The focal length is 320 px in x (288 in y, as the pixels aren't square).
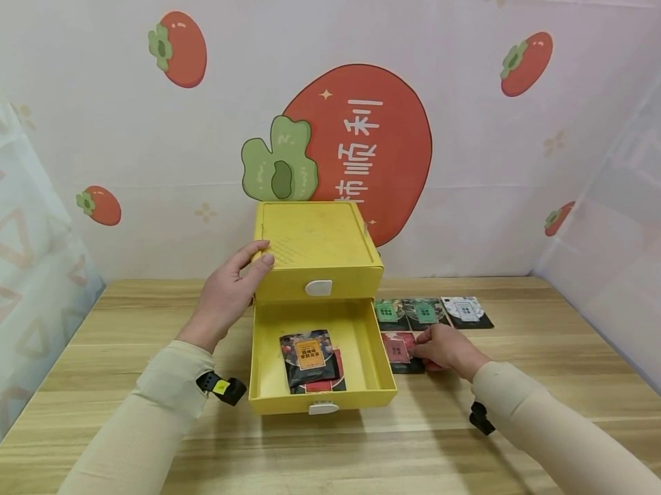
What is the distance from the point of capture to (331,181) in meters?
0.598

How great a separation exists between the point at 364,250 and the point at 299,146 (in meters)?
0.221

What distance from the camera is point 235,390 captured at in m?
0.378

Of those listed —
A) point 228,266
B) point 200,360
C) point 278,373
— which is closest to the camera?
point 200,360

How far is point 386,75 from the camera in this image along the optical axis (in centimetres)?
48.7

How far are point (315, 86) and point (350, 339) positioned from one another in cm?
43.5

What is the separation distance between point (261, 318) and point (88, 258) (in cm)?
43.9

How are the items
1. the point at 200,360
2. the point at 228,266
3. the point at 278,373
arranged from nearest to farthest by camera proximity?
the point at 200,360
the point at 228,266
the point at 278,373

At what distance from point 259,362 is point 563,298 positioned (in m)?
0.675

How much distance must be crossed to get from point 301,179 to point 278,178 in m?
0.041

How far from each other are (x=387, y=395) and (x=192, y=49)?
22.30 inches

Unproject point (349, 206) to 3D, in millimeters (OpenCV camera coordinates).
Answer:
(34, -83, 593)

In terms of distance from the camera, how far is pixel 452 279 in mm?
789

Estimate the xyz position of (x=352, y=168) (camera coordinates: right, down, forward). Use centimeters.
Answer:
(3.9, -15.8, 58.5)

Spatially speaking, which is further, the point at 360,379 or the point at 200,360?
the point at 360,379

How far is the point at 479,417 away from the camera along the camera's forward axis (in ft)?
1.454

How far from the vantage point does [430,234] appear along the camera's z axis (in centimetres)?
69.6

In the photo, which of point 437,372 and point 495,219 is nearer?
point 437,372

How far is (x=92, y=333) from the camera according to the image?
0.566 meters

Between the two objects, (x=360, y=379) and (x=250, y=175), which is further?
(x=250, y=175)

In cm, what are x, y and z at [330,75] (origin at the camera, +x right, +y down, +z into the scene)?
(0.0, -28.3, 47.9)

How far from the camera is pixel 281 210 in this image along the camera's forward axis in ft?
1.859

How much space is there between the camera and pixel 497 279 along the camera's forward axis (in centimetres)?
80.8
